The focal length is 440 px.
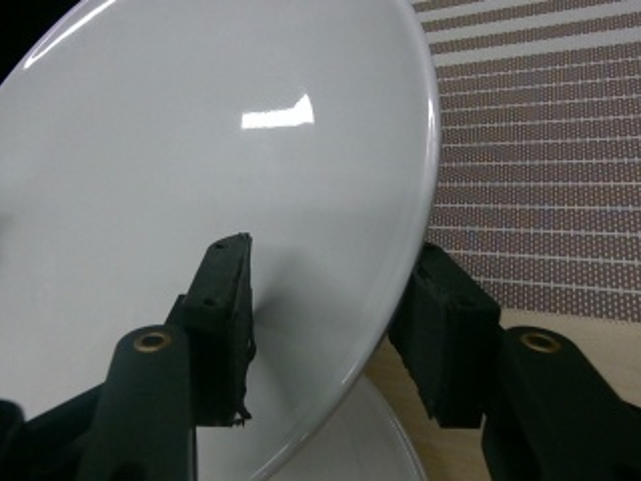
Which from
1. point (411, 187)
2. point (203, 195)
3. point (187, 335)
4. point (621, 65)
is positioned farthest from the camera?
point (621, 65)

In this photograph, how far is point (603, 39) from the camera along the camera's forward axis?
9.55 inches

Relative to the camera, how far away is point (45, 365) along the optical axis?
0.126 metres

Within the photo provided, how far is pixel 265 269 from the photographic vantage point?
0.332 feet

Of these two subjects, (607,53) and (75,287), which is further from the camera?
(607,53)

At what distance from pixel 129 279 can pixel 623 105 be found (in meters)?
0.235

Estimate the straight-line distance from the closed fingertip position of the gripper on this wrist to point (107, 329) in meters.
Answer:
0.067

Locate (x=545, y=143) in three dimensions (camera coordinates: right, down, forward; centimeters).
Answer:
(11.0, -4.8, 22.2)

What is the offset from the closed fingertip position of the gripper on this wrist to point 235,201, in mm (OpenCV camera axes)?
(-23, -19, 6)

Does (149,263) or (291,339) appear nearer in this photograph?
(291,339)

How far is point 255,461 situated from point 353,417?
4.30 inches

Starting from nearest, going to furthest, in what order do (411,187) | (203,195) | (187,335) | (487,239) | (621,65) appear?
(187,335) < (411,187) < (203,195) < (487,239) < (621,65)

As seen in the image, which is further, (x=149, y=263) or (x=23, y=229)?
(x=23, y=229)

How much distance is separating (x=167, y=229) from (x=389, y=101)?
0.248 feet

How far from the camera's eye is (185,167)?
135mm

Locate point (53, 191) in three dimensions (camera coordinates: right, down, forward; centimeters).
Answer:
(-10.2, -1.9, 15.7)

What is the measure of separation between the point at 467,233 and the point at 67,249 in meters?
0.172

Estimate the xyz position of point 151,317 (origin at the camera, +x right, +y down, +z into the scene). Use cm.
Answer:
(-4.8, 2.2, 11.9)

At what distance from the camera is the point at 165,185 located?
0.450ft

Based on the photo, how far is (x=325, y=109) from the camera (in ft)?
0.350

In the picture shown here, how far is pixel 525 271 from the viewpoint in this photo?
195 millimetres

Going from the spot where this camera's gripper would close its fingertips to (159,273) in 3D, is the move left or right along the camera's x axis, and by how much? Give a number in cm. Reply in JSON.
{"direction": "left", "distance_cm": 4.7}

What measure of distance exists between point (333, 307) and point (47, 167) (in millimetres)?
136

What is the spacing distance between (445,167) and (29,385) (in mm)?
205

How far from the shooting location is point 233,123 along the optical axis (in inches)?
5.08

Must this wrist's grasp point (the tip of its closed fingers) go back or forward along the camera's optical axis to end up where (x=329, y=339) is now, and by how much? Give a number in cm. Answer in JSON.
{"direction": "back", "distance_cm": 2.5}

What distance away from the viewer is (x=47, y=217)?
0.507ft
